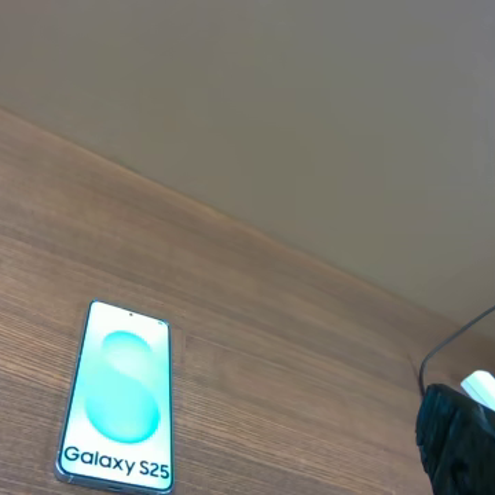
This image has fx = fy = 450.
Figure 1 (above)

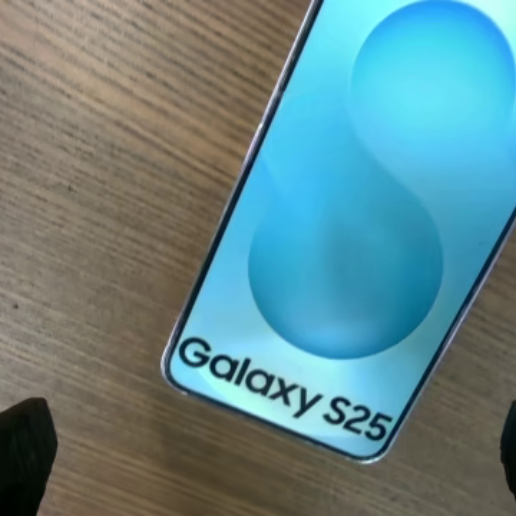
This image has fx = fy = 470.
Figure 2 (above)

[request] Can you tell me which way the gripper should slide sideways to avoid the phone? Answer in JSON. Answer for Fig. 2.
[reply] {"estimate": "left"}
